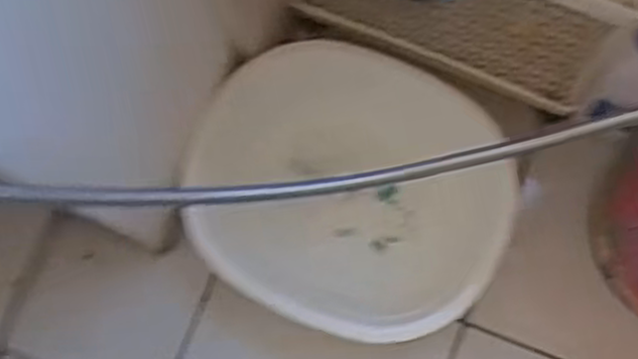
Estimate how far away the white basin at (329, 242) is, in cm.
95.3
